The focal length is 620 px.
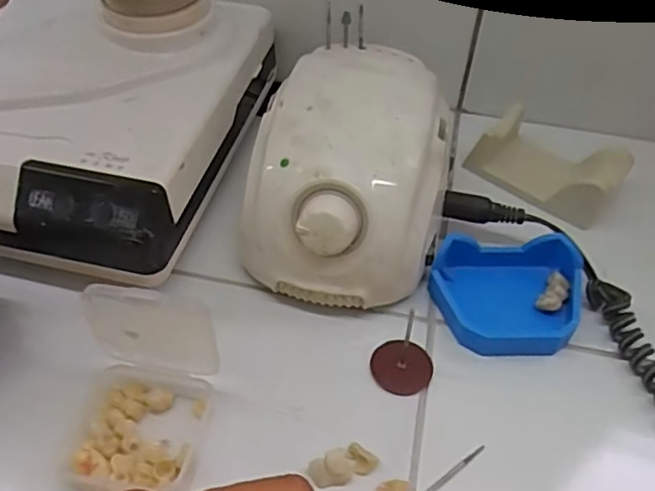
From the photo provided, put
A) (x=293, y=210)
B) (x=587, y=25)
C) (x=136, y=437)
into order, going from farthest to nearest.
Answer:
(x=587, y=25)
(x=293, y=210)
(x=136, y=437)

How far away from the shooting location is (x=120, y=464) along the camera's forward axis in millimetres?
269

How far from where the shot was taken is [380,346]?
318 mm

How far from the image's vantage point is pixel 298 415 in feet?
0.96

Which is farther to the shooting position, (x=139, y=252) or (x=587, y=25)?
(x=587, y=25)

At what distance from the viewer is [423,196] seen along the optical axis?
31.2cm

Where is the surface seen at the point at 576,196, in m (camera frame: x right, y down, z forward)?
(0.151, -0.030, 0.372)

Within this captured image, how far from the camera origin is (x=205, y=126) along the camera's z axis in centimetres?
33.9

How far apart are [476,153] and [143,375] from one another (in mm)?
249

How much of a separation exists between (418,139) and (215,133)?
0.12m

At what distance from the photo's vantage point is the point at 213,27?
1.244 ft

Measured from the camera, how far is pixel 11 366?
0.34 m

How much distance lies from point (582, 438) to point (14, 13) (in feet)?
1.39

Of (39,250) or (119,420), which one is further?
(39,250)

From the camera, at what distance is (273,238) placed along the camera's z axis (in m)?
0.31

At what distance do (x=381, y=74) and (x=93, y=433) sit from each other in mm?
232

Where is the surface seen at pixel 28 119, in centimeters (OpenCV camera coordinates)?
(-15.9, -6.7, 32.8)

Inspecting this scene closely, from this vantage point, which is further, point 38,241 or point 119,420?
point 38,241

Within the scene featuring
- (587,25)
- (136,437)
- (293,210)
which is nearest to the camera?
(136,437)

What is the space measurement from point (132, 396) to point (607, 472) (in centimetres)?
22.5

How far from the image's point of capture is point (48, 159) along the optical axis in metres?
0.31

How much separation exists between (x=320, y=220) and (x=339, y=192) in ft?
0.07

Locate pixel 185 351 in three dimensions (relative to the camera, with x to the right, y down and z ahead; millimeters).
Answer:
(-64, 48, 278)
